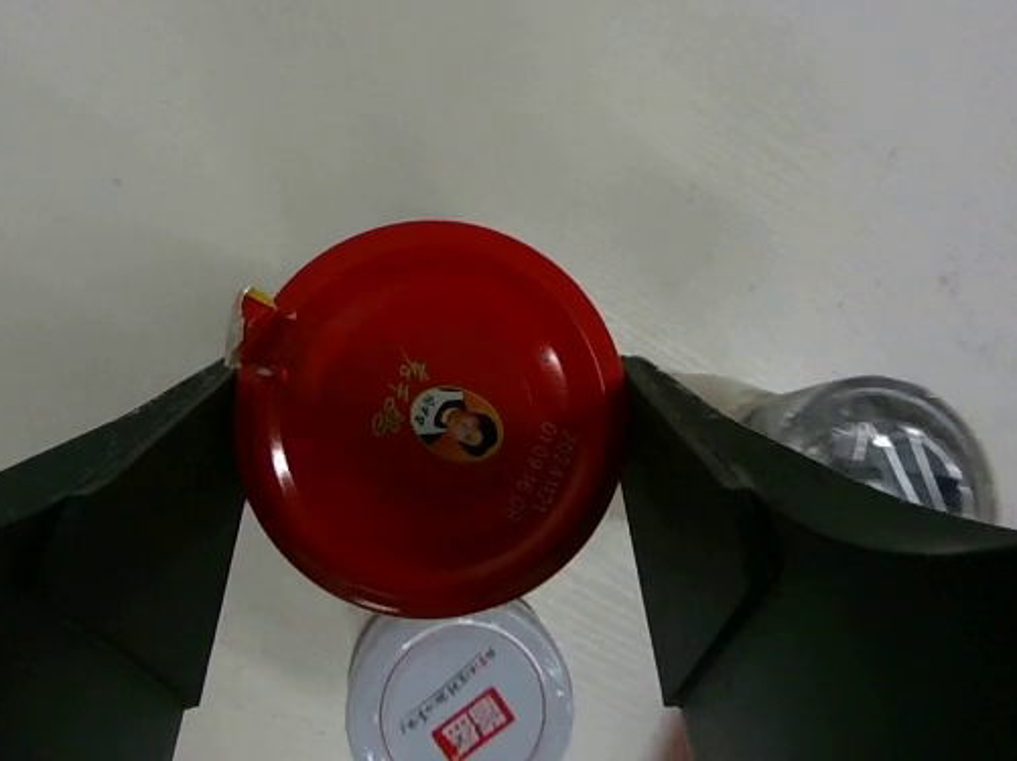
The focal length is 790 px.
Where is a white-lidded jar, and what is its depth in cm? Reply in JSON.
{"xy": [449, 690], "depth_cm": 21.1}
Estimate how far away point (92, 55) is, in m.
0.313
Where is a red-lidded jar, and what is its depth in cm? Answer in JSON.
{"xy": [431, 378], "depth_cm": 13.0}
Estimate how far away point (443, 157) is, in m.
0.324
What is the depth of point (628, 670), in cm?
31.0
